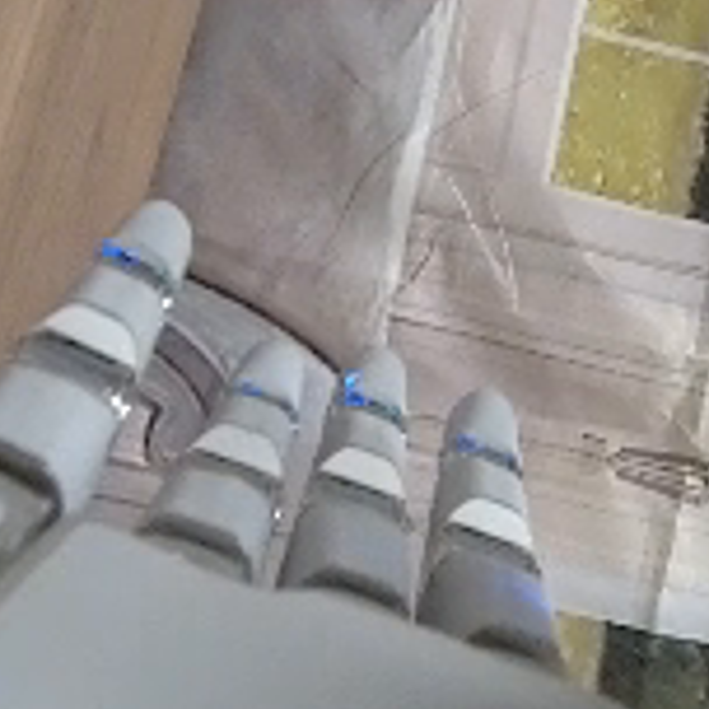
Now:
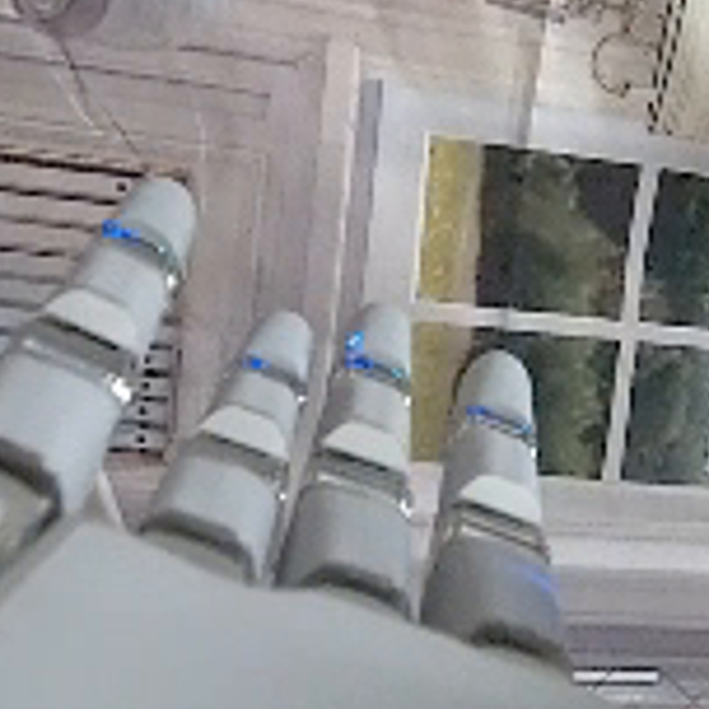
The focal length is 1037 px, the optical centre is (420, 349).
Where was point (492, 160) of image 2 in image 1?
[615, 641]
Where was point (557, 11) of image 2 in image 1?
[692, 493]
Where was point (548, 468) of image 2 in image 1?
out of view
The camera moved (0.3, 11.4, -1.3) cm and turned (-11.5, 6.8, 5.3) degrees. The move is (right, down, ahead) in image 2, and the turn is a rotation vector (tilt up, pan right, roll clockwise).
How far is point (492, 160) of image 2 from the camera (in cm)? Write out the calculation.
Same point in image 1: (615, 641)
Lens distortion: small, but non-square pixels can throw off triangulation
Depth ≈ 55.5 cm
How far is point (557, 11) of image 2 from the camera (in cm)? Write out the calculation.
Same point in image 1: (692, 493)
Lens distortion: small, but non-square pixels can throw off triangulation
Depth ≈ 54.3 cm
